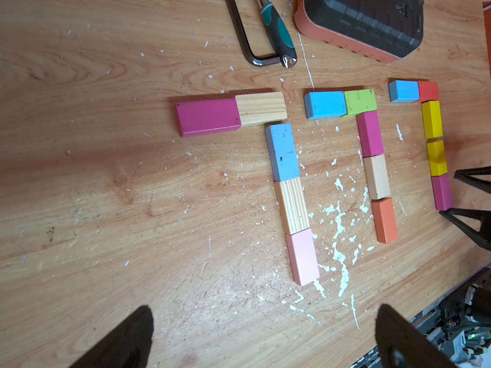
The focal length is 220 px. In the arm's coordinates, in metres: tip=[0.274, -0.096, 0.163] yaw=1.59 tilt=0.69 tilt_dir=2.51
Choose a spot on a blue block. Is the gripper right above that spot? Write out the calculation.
Blue block: at (279, 136)
Where the gripper would land: (200, 252)
Gap right in the picture ≈ 0.082 m
Gap up in the picture ≈ 0.118 m
Picture right, in the arm's axes = (cos(yaw), sin(yaw)) = (cos(1.59), sin(1.59)) = (-0.019, 1.000)
Picture up, in the arm's axes = (-sin(yaw), cos(yaw)) = (-1.000, -0.019)
Move = gap right * picture right + gap up * picture up = 0.082 * (-0.019, 1.000) + 0.118 * (-1.000, -0.019) = (-0.120, 0.080) m
Target = tip + move = (0.274, -0.096) + (-0.120, 0.080) = (0.154, -0.016) m
Distance to move = sqrt((-0.120)^2 + 0.080^2) = 0.144 m
Lined up (within 0.02 m)? 0.144 >= 0.02, so no
